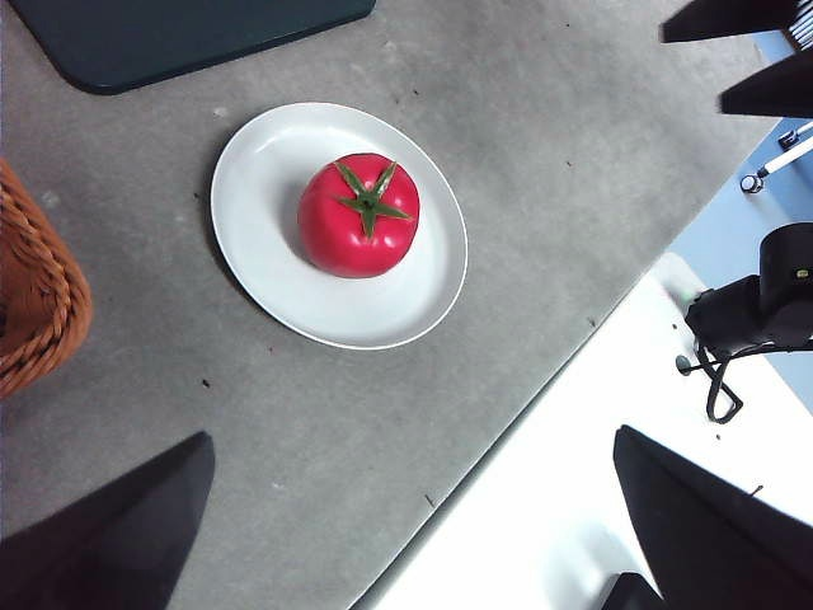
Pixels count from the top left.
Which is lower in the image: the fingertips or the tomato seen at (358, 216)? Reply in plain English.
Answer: In the image, the fingertips appear lower than the tomato seen at (358, 216).
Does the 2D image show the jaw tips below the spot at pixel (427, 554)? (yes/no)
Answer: No.
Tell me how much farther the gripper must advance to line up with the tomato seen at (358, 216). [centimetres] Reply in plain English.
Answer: Looking down the gripper's axis, the fingertips are behind the tomato seen at (358, 216) by 24.7 centimetres.
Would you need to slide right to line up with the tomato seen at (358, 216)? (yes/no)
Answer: No
